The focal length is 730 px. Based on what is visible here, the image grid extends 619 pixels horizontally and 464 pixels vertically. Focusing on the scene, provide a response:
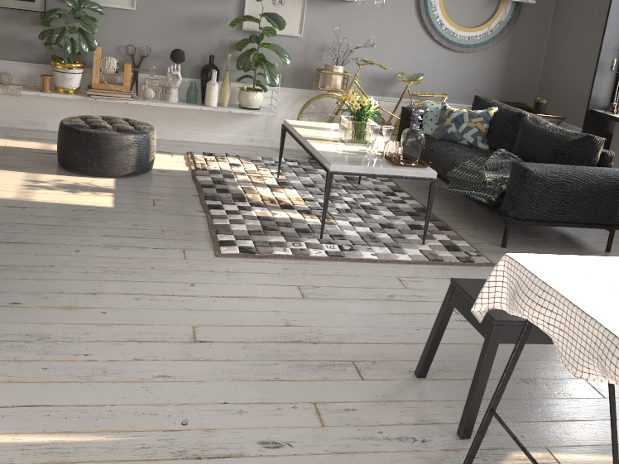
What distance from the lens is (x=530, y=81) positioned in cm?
755

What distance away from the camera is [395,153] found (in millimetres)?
4837

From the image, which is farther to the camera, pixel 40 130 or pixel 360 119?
pixel 40 130

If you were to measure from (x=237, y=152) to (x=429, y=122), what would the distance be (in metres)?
1.77

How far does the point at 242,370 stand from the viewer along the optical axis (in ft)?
9.87

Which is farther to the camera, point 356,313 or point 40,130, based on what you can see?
point 40,130

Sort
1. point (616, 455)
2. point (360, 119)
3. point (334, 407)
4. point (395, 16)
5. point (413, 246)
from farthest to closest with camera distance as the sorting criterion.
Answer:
point (395, 16) → point (360, 119) → point (413, 246) → point (334, 407) → point (616, 455)

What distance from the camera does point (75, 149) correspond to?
17.3 ft

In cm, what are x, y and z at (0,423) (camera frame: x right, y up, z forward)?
(-102, -63, 248)

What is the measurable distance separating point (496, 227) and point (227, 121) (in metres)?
2.83

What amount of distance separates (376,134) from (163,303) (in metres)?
1.88

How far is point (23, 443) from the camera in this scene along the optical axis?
7.87ft

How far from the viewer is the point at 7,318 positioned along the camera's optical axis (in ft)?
10.4

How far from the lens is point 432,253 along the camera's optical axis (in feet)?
15.2

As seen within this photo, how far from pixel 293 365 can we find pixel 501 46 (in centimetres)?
529

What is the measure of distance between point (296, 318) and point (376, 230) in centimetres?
158

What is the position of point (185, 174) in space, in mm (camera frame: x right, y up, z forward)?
(-977, 458, 5759)

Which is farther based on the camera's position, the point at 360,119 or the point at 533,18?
the point at 533,18

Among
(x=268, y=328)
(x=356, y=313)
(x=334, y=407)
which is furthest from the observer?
(x=356, y=313)

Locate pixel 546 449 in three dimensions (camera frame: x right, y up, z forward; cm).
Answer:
(87, -79, 277)

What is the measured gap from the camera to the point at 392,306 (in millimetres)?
3818

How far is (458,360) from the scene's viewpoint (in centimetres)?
335

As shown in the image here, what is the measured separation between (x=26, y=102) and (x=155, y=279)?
3.52m
